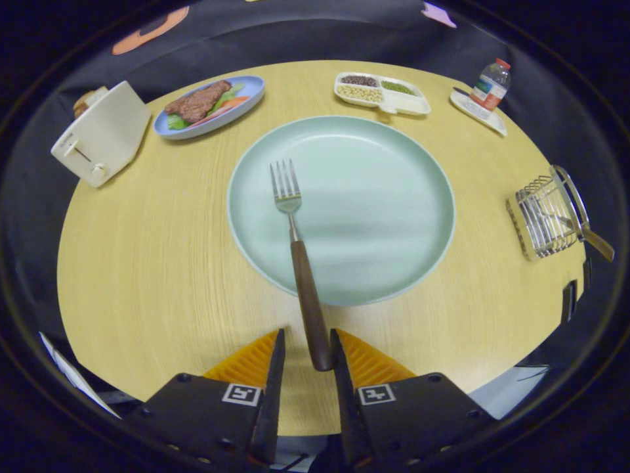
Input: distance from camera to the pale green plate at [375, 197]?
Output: I'd estimate 7.7 in.
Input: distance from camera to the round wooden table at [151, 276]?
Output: I'd estimate 6.6 in.
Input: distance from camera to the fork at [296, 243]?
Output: I'd estimate 6.2 in.
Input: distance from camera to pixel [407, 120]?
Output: I'd estimate 10.0 in.
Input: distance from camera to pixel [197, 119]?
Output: I'd estimate 9.2 in.
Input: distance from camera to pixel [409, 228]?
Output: I'd estimate 7.1 in.
